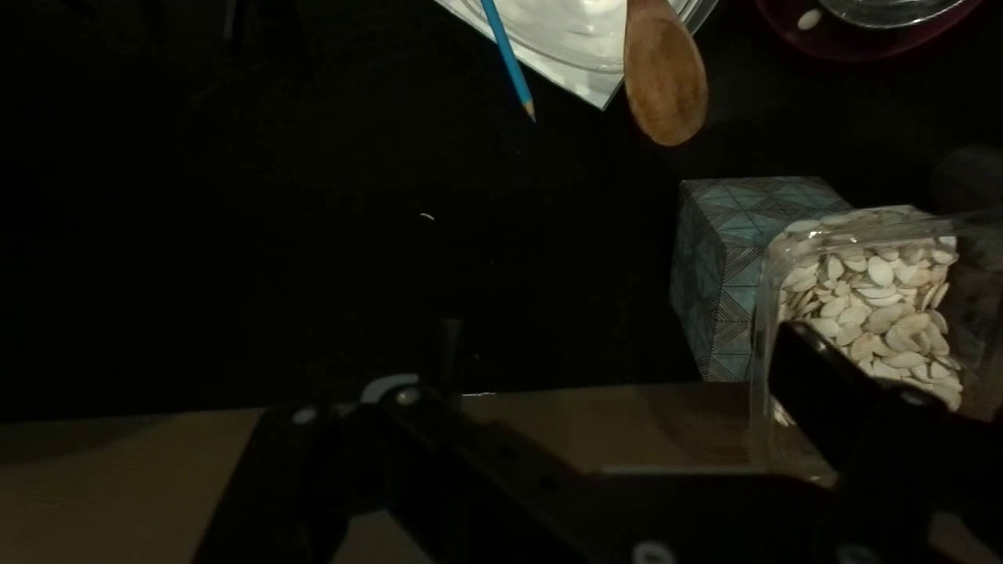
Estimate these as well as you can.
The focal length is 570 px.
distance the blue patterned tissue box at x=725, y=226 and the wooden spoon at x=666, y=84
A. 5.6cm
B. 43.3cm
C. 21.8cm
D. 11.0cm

D

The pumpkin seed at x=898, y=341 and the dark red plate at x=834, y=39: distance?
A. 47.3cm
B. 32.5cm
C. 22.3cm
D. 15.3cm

C

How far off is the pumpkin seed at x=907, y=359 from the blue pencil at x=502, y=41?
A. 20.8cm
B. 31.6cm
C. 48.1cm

B

